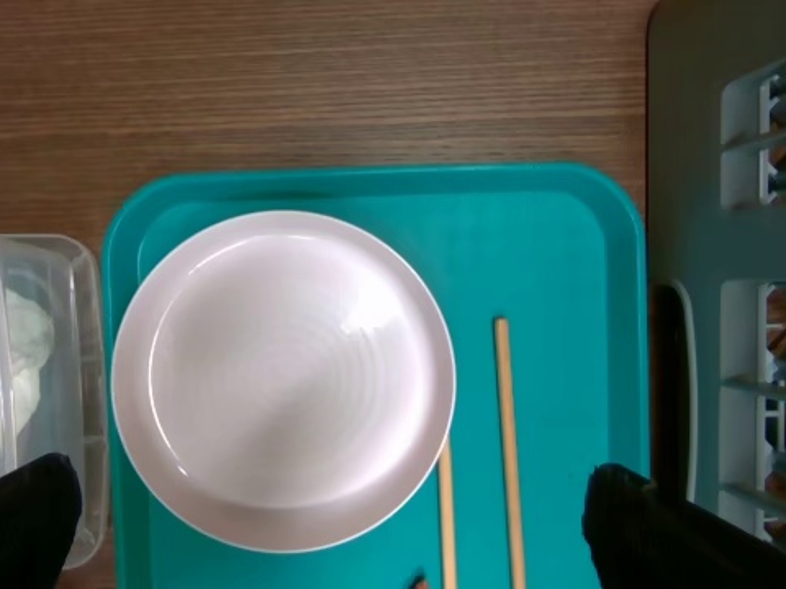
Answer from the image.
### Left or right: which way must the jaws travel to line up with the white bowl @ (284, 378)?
left

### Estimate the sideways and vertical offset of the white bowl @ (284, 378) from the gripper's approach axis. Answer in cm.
left: 2.8, down: 10.4

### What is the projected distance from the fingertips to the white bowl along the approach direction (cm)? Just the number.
18.1

